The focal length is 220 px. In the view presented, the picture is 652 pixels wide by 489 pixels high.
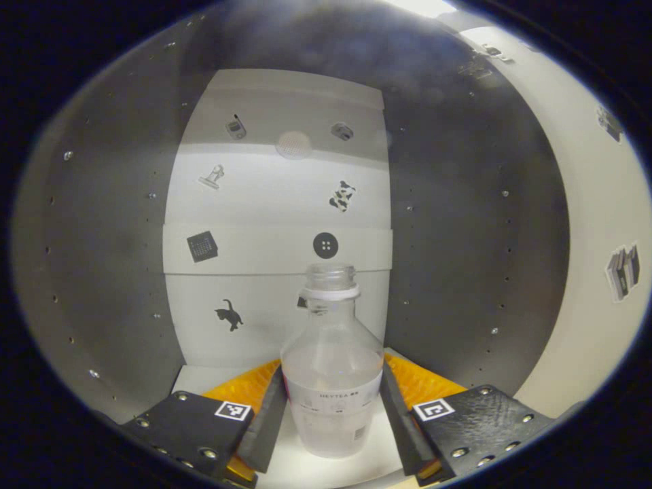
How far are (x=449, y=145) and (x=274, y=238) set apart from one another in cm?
34.5

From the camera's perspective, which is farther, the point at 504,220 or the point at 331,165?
the point at 331,165

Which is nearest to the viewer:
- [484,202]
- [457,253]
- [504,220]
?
[504,220]

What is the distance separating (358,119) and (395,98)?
0.117 m

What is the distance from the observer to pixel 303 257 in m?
0.376

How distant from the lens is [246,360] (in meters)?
0.340

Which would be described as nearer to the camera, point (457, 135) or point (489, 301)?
point (489, 301)

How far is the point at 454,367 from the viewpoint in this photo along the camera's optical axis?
0.249m

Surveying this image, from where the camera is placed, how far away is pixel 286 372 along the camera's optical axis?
10.7 centimetres

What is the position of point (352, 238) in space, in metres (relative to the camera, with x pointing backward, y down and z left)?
(-0.404, -0.012, -0.049)

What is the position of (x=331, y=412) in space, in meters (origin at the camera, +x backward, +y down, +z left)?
(-0.097, 0.120, -0.002)

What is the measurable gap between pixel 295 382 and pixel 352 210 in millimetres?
355

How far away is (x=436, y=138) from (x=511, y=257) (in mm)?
255

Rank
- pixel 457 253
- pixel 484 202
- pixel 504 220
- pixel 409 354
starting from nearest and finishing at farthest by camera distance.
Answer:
1. pixel 504 220
2. pixel 484 202
3. pixel 457 253
4. pixel 409 354

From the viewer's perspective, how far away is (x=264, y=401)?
0.267 feet

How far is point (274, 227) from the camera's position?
36.0cm

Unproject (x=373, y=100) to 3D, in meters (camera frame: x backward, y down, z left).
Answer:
(-0.429, -0.421, -0.118)

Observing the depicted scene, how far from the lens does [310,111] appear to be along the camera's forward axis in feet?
1.256

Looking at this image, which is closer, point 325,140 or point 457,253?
point 457,253

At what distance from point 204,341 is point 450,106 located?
0.645 metres

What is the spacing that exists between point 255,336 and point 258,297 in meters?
0.086

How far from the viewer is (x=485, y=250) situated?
234 mm

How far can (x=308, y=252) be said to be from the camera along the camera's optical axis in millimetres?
378
